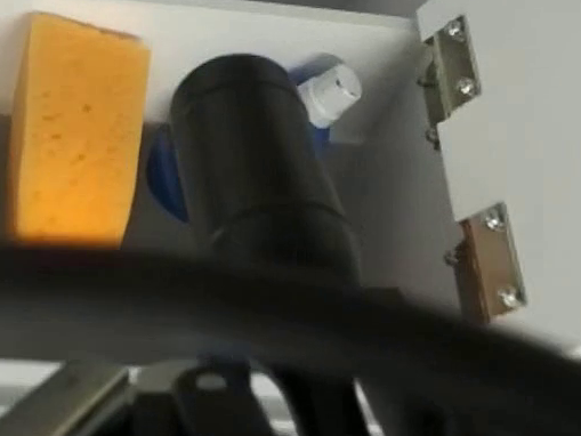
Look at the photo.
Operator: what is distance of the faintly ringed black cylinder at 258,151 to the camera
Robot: The faintly ringed black cylinder at 258,151 appears at a camera distance of 18.6 centimeters.
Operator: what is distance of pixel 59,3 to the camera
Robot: Pixel 59,3 appears at a camera distance of 38.3 centimeters.
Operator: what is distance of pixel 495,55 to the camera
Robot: Pixel 495,55 appears at a camera distance of 36.8 centimeters.
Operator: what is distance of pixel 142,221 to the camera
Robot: Pixel 142,221 appears at a camera distance of 49.6 centimeters.
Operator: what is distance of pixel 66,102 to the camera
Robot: Pixel 66,102 appears at a camera distance of 38.7 centimeters.
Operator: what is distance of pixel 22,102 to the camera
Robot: Pixel 22,102 appears at a camera distance of 39.4 centimeters.
